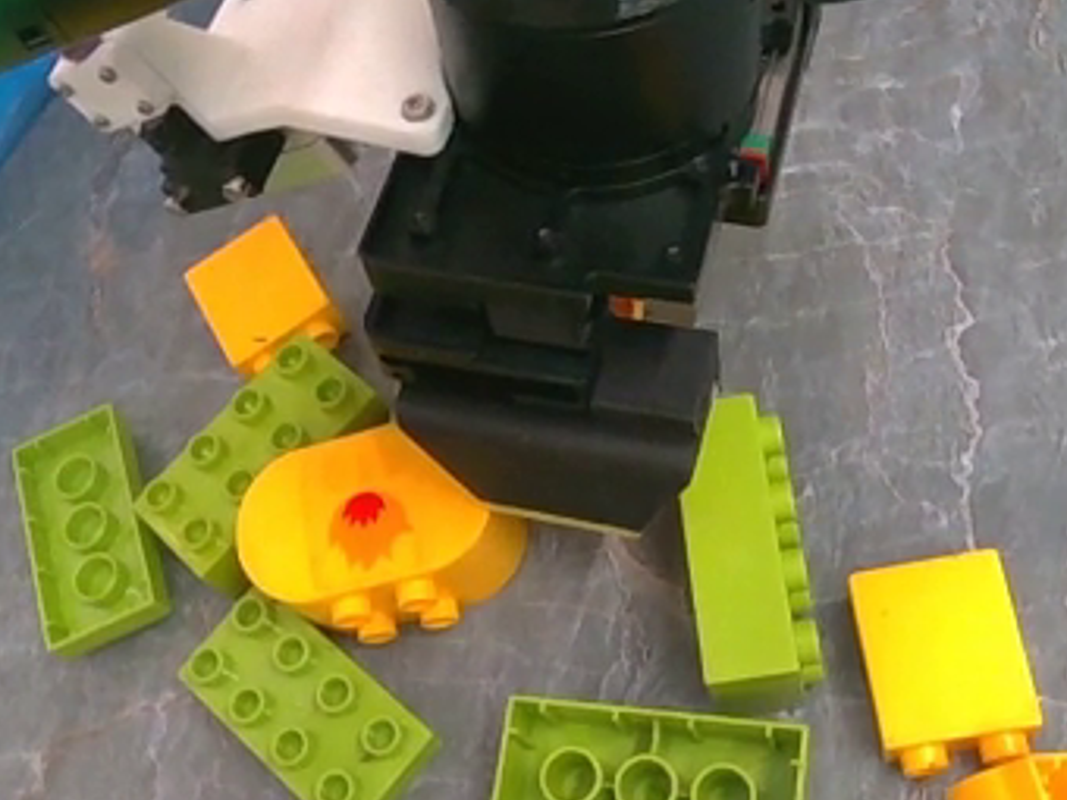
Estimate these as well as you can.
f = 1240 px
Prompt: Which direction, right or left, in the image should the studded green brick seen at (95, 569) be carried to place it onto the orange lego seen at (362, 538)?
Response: right

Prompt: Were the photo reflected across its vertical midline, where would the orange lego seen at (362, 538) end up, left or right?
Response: right

